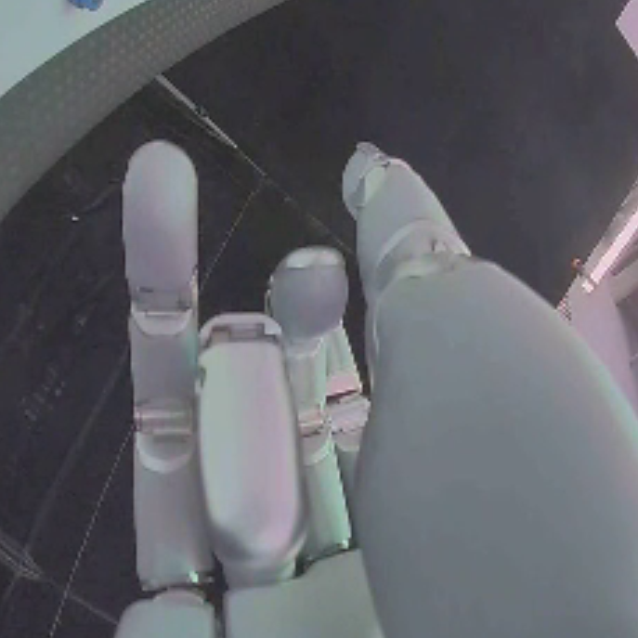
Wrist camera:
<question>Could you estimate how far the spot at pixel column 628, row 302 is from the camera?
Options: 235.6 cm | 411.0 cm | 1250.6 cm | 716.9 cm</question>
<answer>235.6 cm</answer>
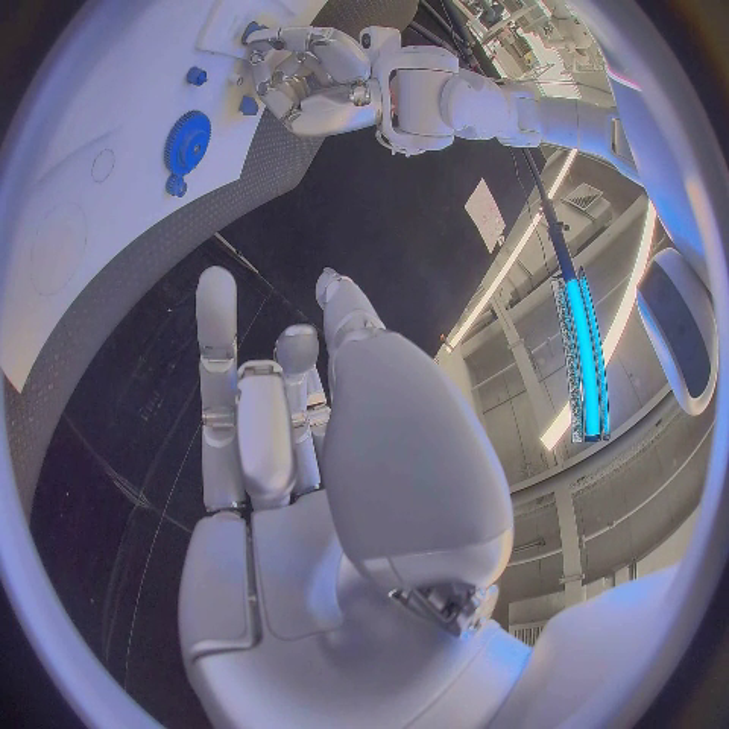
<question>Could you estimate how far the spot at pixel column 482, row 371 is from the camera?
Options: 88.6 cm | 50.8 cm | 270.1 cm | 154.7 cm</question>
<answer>270.1 cm</answer>
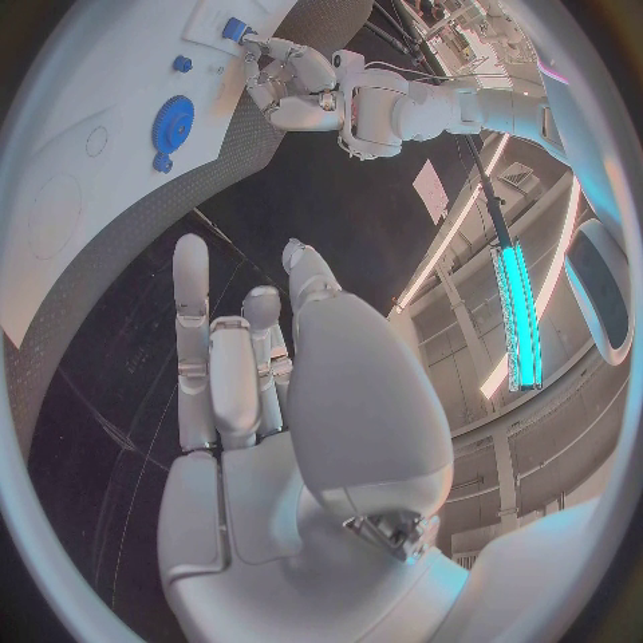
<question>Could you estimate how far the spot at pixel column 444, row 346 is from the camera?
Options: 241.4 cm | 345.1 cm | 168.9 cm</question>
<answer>241.4 cm</answer>
